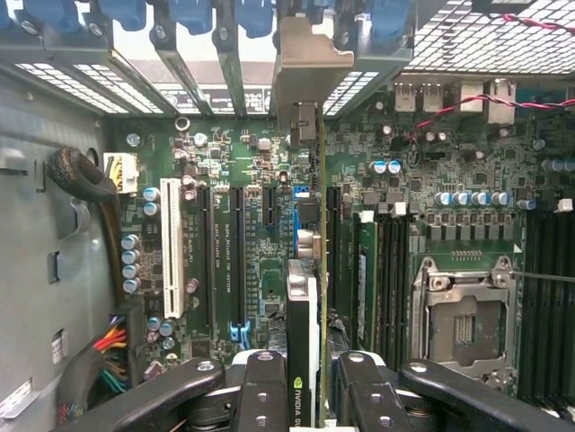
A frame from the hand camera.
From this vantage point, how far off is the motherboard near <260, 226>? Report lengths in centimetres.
I'd say 23.2 centimetres.
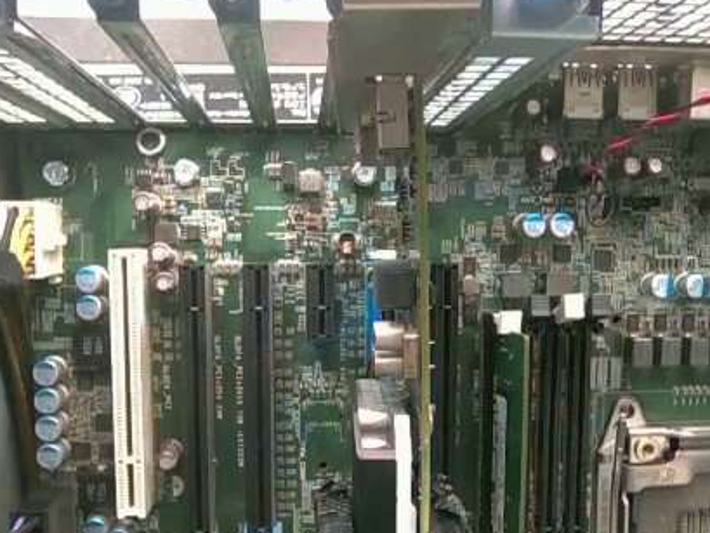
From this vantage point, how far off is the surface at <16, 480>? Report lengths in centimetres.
I'd say 22.1 centimetres.
